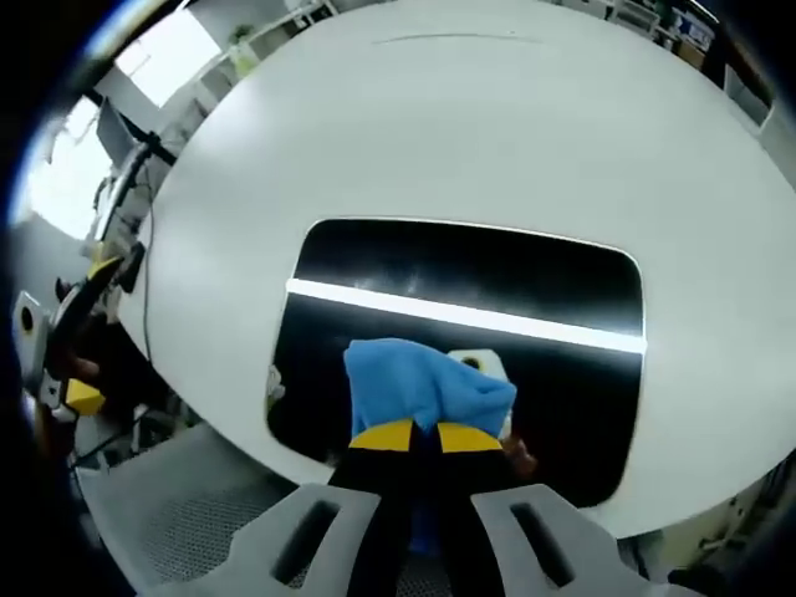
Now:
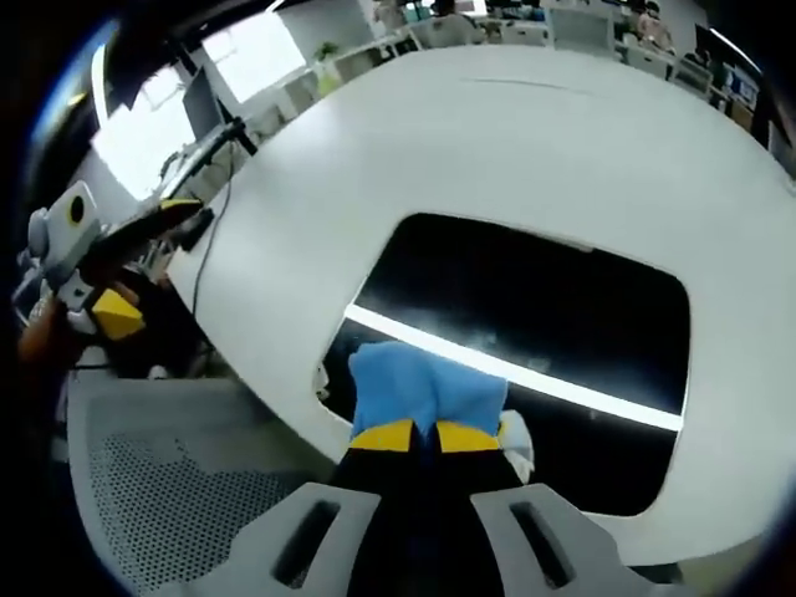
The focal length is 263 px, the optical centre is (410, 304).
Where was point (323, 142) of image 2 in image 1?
[238, 138]
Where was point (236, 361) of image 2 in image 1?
[200, 403]
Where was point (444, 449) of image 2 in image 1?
on the gripper
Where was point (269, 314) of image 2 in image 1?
[214, 350]
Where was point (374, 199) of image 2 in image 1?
[290, 202]
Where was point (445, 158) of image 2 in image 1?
[362, 137]
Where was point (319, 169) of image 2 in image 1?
[234, 173]
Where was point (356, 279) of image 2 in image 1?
[284, 302]
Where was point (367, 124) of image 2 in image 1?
[280, 109]
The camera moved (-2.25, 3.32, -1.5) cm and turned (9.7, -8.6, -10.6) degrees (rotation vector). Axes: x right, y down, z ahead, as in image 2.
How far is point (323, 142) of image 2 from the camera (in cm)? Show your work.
Same point in image 1: (238, 138)
Lens distortion: too large to triangulate
Estimated depth ≈ 35.9 cm
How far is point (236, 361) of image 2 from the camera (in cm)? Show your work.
Same point in image 1: (200, 403)
Lens distortion: too large to triangulate
Estimated depth ≈ 19.6 cm
